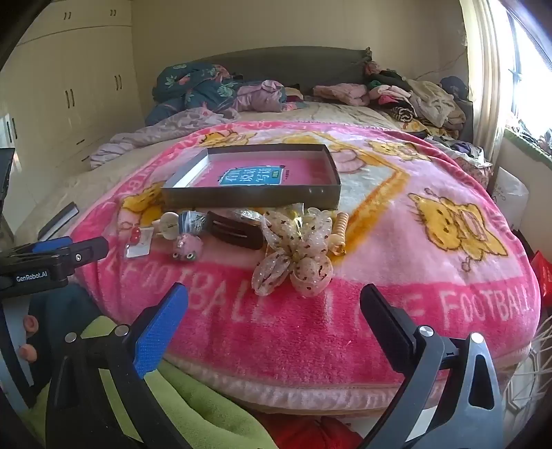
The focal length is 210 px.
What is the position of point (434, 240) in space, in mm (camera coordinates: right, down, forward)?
(243, 20, 252)

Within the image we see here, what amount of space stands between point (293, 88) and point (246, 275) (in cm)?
210.0

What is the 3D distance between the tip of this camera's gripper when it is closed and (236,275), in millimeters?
127

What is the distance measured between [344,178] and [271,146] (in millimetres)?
195

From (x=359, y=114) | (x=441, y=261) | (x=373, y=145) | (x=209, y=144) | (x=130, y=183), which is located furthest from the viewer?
(x=359, y=114)

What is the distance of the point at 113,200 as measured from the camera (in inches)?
16.45

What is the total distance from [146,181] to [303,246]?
1.538ft

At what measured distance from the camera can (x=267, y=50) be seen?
1628 millimetres

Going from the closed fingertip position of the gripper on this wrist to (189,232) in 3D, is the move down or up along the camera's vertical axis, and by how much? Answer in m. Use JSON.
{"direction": "up", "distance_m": 0.030}

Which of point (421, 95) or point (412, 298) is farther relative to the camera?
point (421, 95)

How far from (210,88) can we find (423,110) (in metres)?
1.645

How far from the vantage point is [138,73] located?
1.891 m

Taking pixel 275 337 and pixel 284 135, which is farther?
pixel 284 135

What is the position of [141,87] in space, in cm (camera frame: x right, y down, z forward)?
(-183.7, -194.4, 203.2)

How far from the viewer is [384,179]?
396 millimetres

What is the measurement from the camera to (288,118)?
3.326 feet

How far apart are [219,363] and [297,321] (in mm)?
97

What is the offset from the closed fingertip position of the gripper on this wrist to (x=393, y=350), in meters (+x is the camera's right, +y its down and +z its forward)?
(0.049, 0.015, -0.062)

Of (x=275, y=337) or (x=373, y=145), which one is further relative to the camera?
(x=373, y=145)

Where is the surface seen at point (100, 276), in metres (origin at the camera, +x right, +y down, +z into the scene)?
(-0.277, 0.078, 0.249)

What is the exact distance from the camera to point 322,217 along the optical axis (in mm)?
276

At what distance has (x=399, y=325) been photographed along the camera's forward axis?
0.226 ft

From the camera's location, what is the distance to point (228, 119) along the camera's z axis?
41.34 inches

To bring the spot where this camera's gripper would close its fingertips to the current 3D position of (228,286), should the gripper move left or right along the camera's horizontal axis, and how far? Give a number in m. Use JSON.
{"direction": "left", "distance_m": 0.053}

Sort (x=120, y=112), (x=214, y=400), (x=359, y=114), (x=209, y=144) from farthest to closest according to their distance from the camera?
1. (x=120, y=112)
2. (x=359, y=114)
3. (x=209, y=144)
4. (x=214, y=400)

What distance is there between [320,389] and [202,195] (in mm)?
314

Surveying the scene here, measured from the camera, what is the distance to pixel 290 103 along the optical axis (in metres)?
1.304
